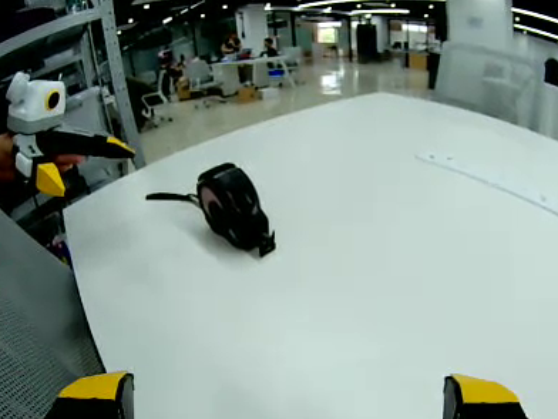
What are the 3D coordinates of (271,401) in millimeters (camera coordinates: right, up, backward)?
(-7, -137, -185)

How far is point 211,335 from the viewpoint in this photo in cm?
24.2

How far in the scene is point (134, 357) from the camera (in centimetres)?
22.5

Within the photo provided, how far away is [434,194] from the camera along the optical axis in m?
0.388

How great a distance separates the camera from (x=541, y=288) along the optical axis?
220 millimetres

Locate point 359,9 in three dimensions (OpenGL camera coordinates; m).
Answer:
(1.572, 4.089, -4.989)

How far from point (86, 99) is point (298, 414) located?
1.368 m

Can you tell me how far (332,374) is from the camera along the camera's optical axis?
0.198m

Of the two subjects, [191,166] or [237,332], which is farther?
[191,166]

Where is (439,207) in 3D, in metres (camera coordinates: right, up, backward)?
(0.212, 0.005, -0.361)

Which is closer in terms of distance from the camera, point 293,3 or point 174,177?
point 174,177

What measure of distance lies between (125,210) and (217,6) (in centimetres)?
621.9

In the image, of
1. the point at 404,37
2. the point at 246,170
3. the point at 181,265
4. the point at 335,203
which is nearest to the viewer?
the point at 181,265

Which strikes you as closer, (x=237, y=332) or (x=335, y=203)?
(x=237, y=332)

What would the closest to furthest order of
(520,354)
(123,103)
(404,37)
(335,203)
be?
(520,354), (335,203), (123,103), (404,37)

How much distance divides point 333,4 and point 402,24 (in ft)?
4.714

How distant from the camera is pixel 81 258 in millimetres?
364

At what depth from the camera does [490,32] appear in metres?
3.094

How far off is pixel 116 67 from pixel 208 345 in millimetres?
1054

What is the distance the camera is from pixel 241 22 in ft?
16.836

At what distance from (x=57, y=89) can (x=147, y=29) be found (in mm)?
6189

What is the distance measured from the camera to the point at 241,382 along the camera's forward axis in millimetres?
200

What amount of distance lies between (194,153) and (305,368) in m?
0.548
